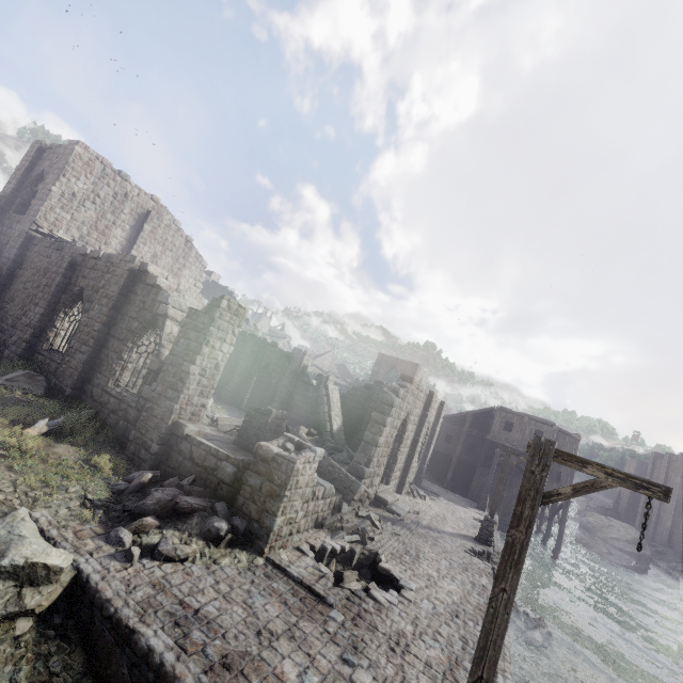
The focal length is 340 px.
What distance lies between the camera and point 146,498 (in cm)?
784

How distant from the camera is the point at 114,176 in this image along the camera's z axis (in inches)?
840

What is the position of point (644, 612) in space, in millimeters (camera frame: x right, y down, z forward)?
(20390, 18233, 23016)

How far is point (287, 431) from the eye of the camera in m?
15.8

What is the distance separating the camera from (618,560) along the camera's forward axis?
3672cm

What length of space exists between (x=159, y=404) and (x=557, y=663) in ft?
54.6

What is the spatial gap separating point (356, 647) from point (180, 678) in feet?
11.2

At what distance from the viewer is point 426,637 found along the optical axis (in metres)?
7.67

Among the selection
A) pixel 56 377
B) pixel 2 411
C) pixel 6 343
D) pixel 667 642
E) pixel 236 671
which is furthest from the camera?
pixel 667 642

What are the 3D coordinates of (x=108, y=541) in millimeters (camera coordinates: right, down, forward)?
(-4676, 4012, 6848)

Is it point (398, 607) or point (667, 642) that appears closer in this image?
point (398, 607)

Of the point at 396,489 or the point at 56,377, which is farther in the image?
the point at 396,489

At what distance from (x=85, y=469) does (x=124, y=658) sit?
5.66 meters

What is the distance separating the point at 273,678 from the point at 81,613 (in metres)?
3.24

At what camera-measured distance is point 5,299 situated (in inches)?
698

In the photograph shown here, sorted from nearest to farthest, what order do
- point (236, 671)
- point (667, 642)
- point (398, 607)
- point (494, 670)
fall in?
point (494, 670) < point (236, 671) < point (398, 607) < point (667, 642)

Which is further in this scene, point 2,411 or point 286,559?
point 2,411

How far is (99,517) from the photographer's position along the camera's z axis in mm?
7484

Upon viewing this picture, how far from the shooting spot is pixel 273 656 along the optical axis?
562 cm

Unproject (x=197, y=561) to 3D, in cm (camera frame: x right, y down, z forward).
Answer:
(-305, 469, 727)

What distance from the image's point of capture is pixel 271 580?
765 cm

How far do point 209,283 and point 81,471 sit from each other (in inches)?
1350

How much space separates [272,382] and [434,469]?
21895 mm
